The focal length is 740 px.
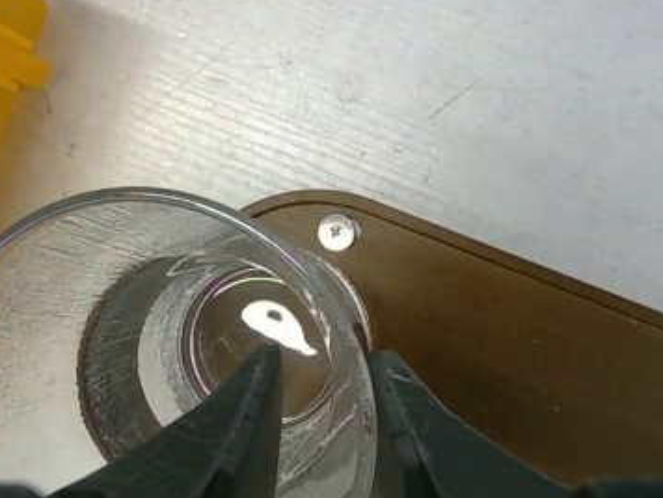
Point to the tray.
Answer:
(581,372)

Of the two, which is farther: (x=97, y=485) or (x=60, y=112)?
(x=60, y=112)

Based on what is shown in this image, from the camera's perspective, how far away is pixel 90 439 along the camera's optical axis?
0.200 meters

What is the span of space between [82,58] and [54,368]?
0.128 metres

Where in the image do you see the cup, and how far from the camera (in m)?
(23, 372), 0.178 m

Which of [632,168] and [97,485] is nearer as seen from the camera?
[97,485]

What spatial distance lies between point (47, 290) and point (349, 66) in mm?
134

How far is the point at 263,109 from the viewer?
26.1 cm

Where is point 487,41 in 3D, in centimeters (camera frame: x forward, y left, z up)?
(25.4, -5.4, 7.1)

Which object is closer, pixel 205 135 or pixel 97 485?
pixel 97 485

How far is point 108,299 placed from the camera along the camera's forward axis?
19.3 centimetres

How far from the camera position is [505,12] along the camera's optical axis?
25.4cm

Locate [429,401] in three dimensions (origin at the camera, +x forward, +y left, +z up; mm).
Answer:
(110, -15, -23)

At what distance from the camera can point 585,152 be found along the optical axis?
0.823 ft

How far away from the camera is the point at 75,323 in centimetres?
18.7

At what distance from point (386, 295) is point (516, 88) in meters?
0.087

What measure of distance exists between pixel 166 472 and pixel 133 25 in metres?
0.217

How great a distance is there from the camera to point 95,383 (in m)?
0.201

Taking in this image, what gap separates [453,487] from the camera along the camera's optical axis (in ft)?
0.251
